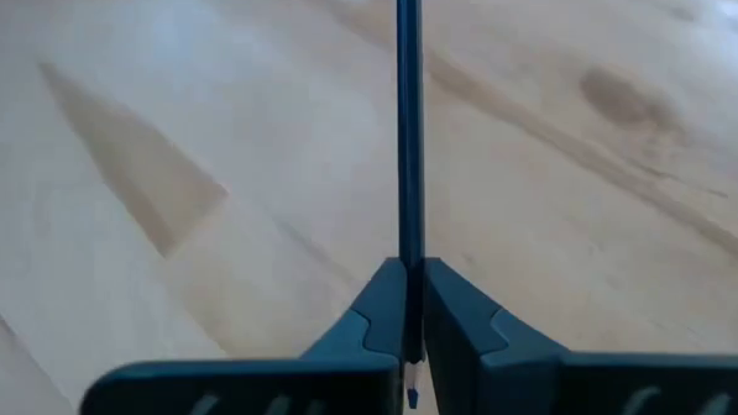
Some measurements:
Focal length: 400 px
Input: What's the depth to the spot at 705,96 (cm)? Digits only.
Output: 13.7
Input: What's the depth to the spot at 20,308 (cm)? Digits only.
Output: 13.7
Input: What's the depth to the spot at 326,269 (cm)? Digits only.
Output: 13.1
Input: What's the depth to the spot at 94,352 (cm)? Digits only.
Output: 13.0
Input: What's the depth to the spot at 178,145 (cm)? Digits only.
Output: 15.1
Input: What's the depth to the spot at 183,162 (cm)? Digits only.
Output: 14.9
